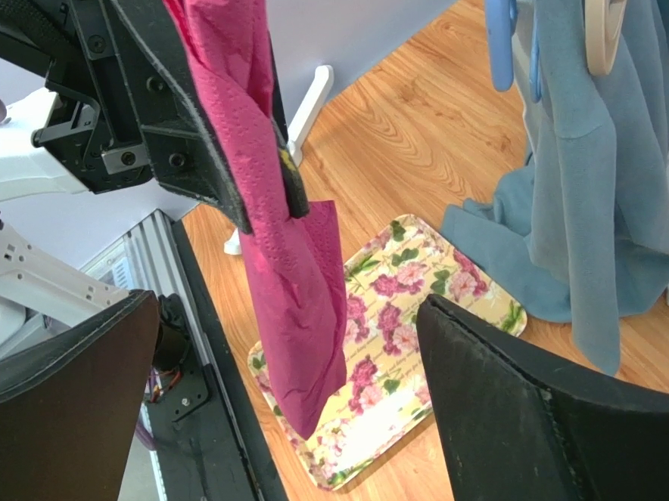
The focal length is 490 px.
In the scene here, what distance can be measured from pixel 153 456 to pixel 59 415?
2.146 ft

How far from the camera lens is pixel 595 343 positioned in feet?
1.166

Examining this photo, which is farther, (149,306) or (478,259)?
(478,259)

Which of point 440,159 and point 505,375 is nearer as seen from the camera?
point 505,375

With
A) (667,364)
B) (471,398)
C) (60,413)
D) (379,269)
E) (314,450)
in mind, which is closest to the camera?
(60,413)

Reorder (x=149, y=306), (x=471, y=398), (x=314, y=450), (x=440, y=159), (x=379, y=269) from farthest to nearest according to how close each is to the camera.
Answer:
(x=440, y=159)
(x=379, y=269)
(x=314, y=450)
(x=149, y=306)
(x=471, y=398)

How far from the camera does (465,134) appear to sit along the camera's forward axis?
2.275ft

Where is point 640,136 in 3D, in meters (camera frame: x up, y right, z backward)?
(0.067, 0.177, -0.299)

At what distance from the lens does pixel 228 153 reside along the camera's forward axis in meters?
0.143

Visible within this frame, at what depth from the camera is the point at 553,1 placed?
0.718 ft

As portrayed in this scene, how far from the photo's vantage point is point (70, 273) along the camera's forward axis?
0.525 m

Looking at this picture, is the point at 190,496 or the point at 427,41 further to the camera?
the point at 427,41

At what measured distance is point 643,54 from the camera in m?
0.335

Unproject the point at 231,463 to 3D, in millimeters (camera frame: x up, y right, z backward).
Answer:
(-267, -130, -602)

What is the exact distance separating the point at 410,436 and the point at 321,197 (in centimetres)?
36.9

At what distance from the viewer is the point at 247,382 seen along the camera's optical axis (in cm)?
65.2

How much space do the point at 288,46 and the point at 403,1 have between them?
21.2cm

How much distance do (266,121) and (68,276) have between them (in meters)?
0.475

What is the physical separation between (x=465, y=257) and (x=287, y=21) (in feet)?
1.539

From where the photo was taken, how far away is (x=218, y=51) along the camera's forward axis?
0.477 feet

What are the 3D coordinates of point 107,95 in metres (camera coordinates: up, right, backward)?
(0.067, -0.099, -0.202)

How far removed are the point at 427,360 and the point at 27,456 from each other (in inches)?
4.00

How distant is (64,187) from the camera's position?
32.6 centimetres
